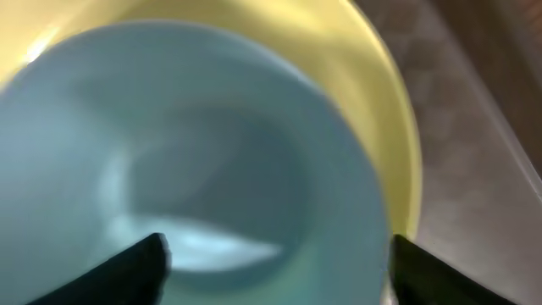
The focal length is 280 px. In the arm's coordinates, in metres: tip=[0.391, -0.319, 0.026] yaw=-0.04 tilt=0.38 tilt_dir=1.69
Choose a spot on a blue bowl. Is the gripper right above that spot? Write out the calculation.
Blue bowl: at (169, 169)
Spot straight below the gripper: (274, 225)
Offset right in the image ≈ -0.045 m
Offset up in the image ≈ 0.024 m
Image right, in the arm's axes = (cos(yaw), sin(yaw)) = (cos(-0.04), sin(-0.04)) = (0.999, -0.040)
Image up, in the arm's axes = (-sin(yaw), cos(yaw)) = (0.040, 0.999)
Move = offset right * image right + offset up * image up = -0.045 * (0.999, -0.040) + 0.024 * (0.040, 0.999) = (-0.044, 0.026) m
New position = tip + move = (0.391, -0.319) + (-0.044, 0.026) = (0.347, -0.293) m
Distance to move = sqrt((-0.044)^2 + 0.026^2) = 0.051 m
Lined up (within 0.02 m)? 0.051 >= 0.02, so no
